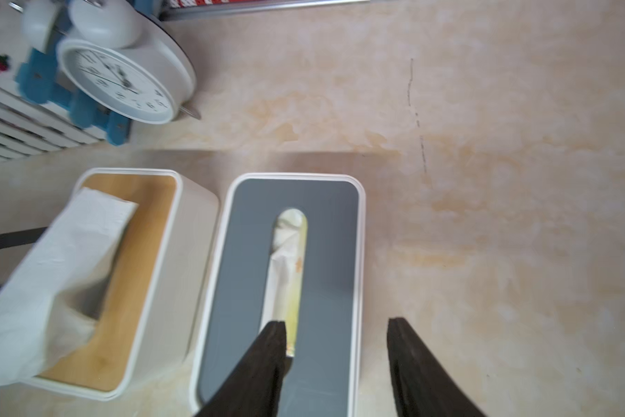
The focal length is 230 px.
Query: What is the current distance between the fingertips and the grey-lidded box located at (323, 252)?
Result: 3.7in
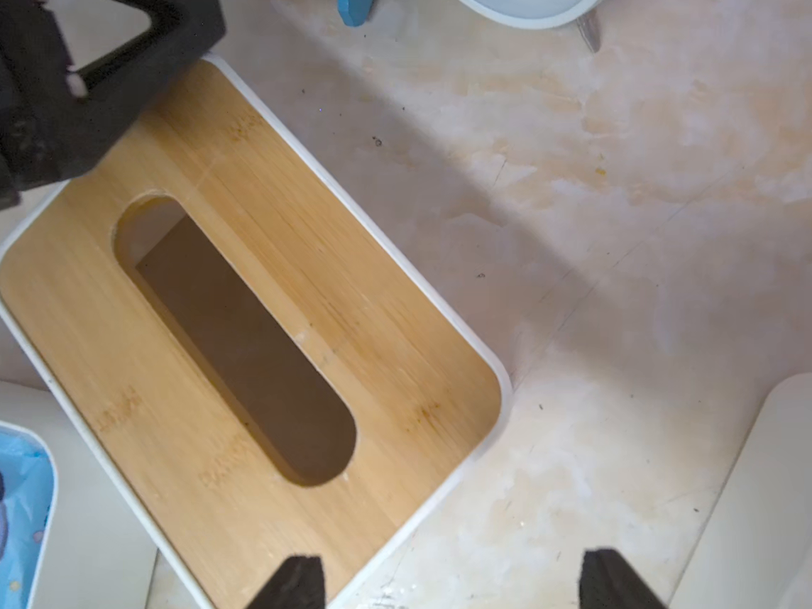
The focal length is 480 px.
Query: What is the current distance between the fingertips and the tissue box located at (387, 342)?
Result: 2.8in
